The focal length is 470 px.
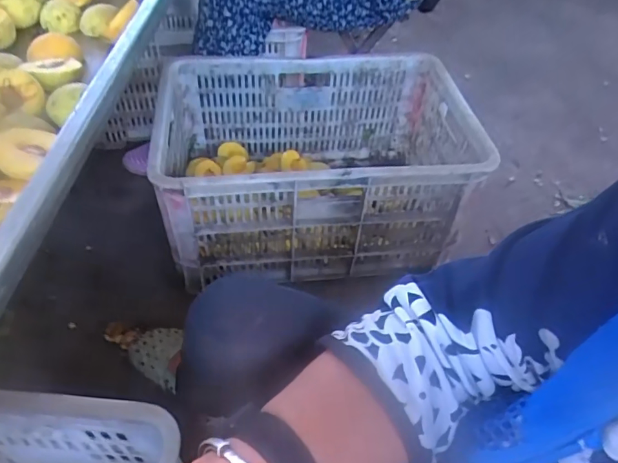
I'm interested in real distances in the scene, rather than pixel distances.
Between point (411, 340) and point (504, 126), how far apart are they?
1.105m

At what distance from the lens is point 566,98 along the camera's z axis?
1.376 metres

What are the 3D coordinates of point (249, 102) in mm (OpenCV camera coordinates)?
(-115, -250, 908)

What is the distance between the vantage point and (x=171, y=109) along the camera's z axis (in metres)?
0.840

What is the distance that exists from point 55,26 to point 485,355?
2.373ft

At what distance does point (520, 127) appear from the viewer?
125.2cm

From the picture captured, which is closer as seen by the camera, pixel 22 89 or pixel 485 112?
pixel 22 89

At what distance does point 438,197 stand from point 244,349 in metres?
0.505

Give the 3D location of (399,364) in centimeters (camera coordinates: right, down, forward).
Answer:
(5.4, 7.9, 27.9)

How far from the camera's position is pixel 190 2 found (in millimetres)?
1120

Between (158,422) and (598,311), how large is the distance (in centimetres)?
37.3

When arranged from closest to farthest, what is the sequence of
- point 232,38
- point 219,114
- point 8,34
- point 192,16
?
point 8,34, point 232,38, point 219,114, point 192,16

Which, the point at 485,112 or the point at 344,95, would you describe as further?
the point at 485,112

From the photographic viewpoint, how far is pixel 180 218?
0.712 metres

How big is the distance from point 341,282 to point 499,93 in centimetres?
84.2

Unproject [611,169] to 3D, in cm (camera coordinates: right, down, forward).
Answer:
(72.4, -14.7, 113.2)

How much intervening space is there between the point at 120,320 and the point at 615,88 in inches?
58.25

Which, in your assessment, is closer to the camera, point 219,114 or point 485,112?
point 219,114

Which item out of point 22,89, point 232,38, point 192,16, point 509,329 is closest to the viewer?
point 509,329

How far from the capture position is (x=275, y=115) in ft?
3.059

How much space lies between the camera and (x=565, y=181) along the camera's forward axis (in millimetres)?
1099

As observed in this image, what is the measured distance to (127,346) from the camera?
29.96 inches

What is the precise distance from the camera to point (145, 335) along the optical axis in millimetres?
747
